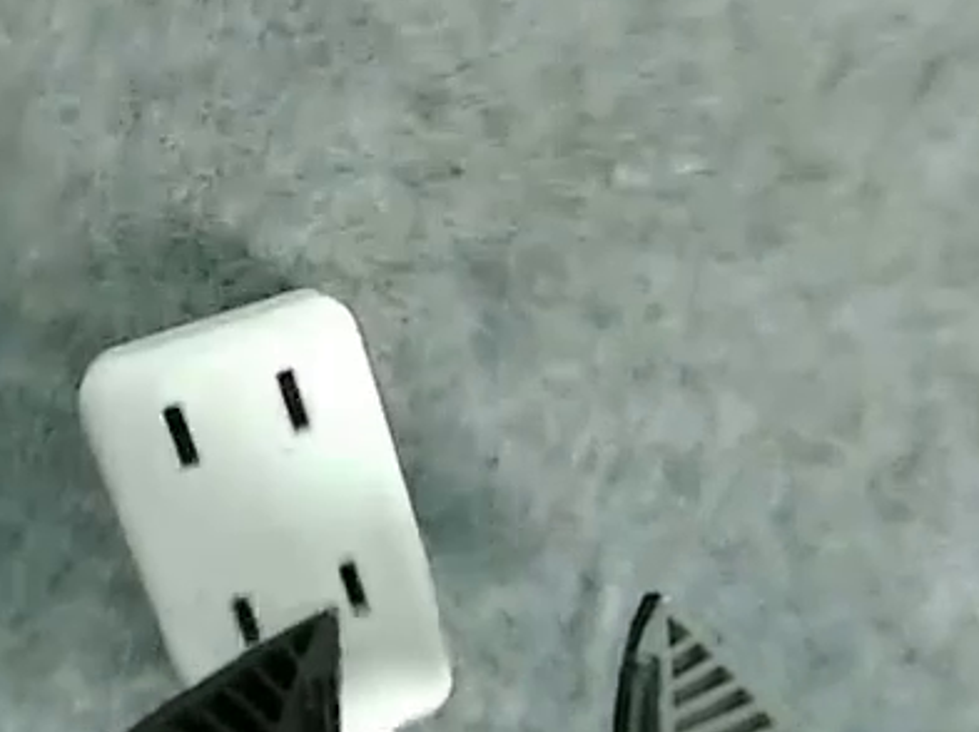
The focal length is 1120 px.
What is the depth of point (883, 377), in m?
0.145
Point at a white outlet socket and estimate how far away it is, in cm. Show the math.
Position in the image: (265, 501)
Edges: (147, 592), (411, 510)
Apparent span = √((411 - 147)² + (592 - 510)²) = 276 px
True span ≈ 3.1 cm
Depth = focal length × true span / apparent span = 1120 × 3.1 / 276 = 12.6 cm
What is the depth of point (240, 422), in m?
0.125
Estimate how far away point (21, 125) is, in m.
0.133
